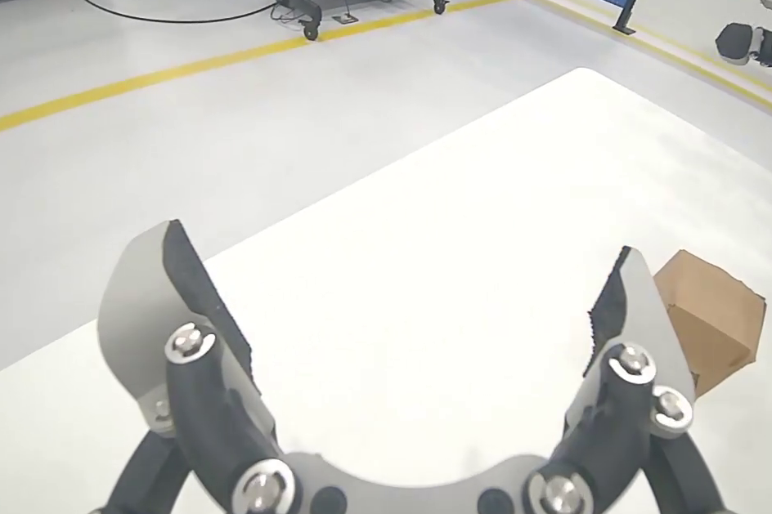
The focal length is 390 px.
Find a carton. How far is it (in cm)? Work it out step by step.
Pixel: (712, 307)
Edges: (698, 257), (739, 369)
Apparent span = √((739 − 698)² + (369 − 257)²) = 119 px
Physical span ≈ 9.7 cm
Depth = focal length × physical span ÷ apparent span = 390 × 9.7 ÷ 119 = 31.8 cm
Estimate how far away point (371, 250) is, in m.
0.38
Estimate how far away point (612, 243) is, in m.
0.46
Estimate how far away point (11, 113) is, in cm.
132.1
